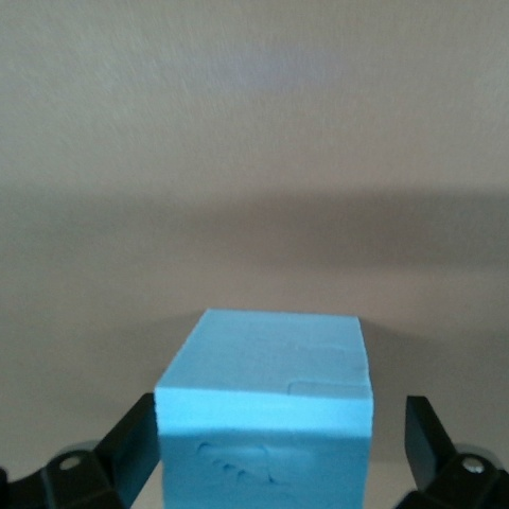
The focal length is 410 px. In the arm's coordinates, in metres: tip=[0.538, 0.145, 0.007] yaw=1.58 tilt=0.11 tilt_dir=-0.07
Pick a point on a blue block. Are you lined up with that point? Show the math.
Blue block: pixel (263, 397)
Going straight down, the gripper lands at: (289, 405)
Error right in the image ≈ -0.004 m
Error up in the image ≈ 0.033 m
Image right, in the arm's axes = (cos(yaw), sin(yaw)) = (cos(1.58), sin(1.58)) = (-0.009, 1.000)
Image up, in the arm's axes = (-sin(yaw), cos(yaw)) = (-1.000, -0.009)
Move = error right * image right + error up * image up = -0.004 * (-0.009, 1.000) + 0.033 * (-1.000, -0.009) = (-0.033, -0.004) m
Target = tip + move = (0.538, 0.145) + (-0.033, -0.004) = (0.505, 0.141) m
Distance to move = sqrt((-0.033)^2 + (-0.004)^2) = 0.033 m
Lined up (within 0.02 m)? 0.033 >= 0.02, so no
